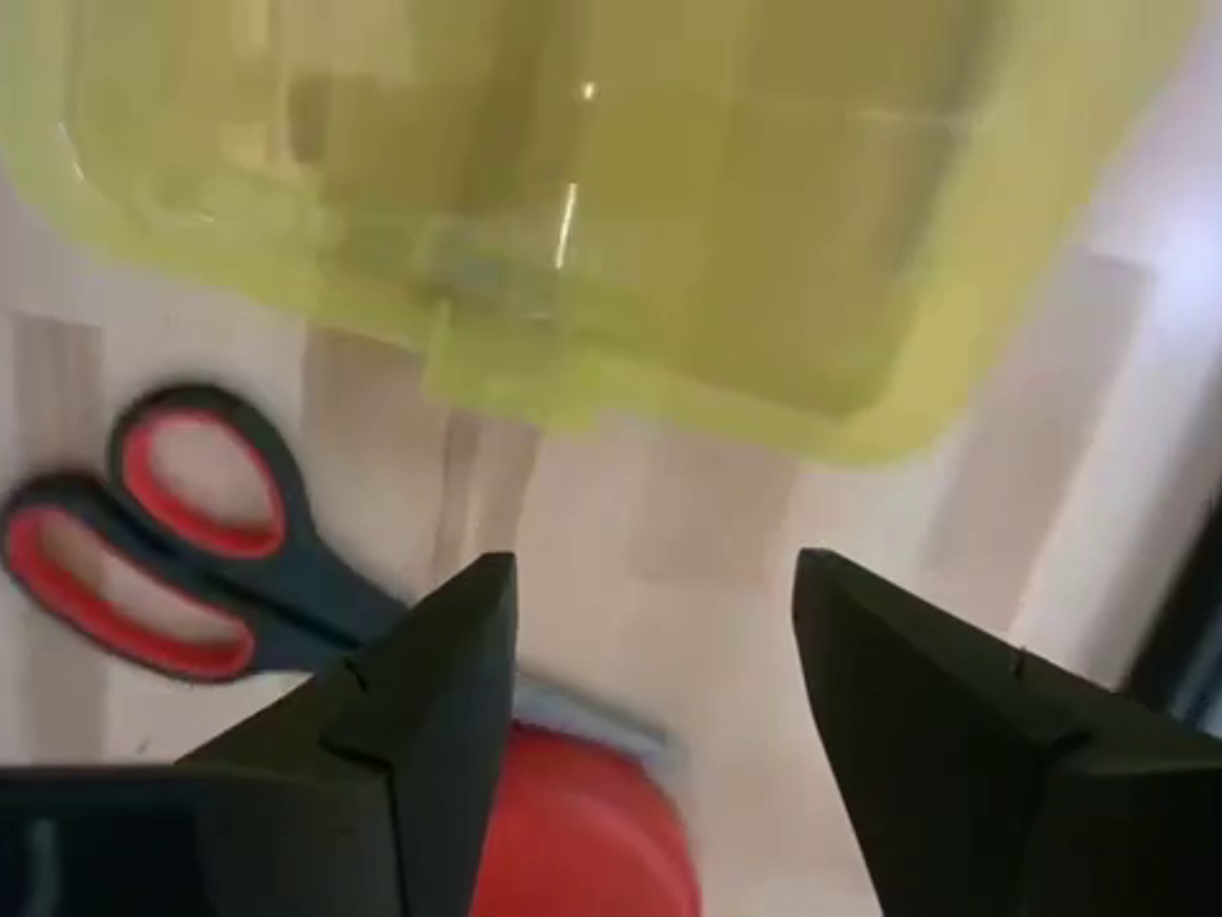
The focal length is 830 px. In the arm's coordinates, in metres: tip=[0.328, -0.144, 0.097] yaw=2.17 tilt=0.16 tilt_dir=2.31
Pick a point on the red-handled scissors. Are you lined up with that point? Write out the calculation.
Red-handled scissors: at (194, 566)
Where the gripper would land: (570, 388)
Error right in the picture ~ -0.098 m
Error up in the picture ~ -0.044 m
Picture right, in the arm's axes = (cos(yaw), sin(yaw)) = (cos(2.17), sin(2.17)) = (-0.564, 0.826)
Picture up, in the arm's axes = (-sin(yaw), cos(yaw)) = (-0.826, -0.564)
Move = error right * picture right + error up * picture up = -0.098 * (-0.564, 0.826) + (-0.044) * (-0.826, -0.564) = (0.092, -0.056) m
Target = tip + move = (0.328, -0.144) + (0.092, -0.056) = (0.420, -0.200) m
Distance to move = sqrt(0.092**2 + (-0.056)**2) = 0.108 m
Lined up (within 0.02 m)? 0.108 >= 0.02, so no
